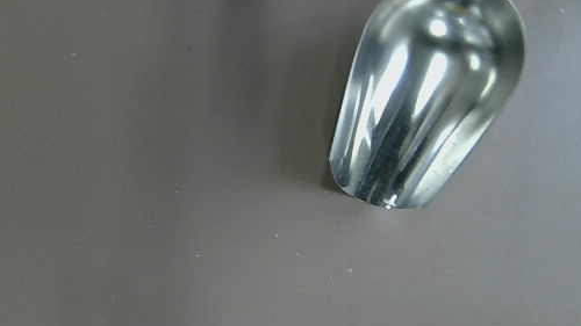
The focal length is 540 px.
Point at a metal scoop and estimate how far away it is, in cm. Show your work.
Position in the image: (425, 89)
Edge pixels: (370, 14), (522, 72)
Apparent size = √((522 − 370)² + (72 − 14)²) = 163 px
Physical size ≈ 9.8 cm
Distance = focal length × physical size / apparent size = 540 × 9.8 / 163 = 32.5 cm
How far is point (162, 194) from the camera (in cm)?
35.7
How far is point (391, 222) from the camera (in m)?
0.357
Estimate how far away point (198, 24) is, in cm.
36.3
